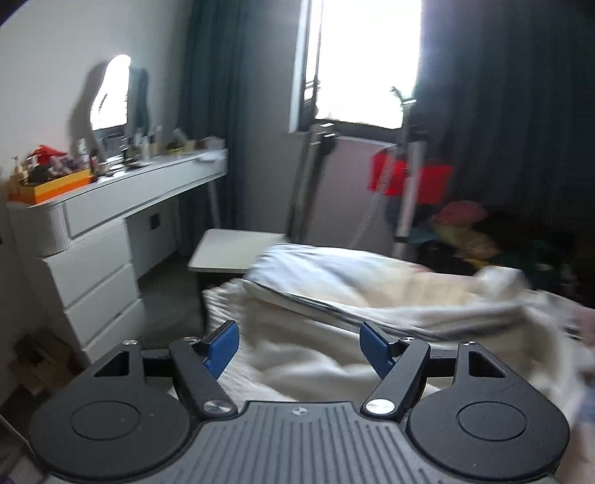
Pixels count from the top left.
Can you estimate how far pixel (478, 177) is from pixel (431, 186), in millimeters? 552
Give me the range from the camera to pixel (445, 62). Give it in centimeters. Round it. 119
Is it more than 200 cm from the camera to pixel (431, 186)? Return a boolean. False
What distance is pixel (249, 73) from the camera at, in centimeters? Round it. 157
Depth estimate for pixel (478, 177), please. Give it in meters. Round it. 1.39
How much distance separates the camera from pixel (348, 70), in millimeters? 1464
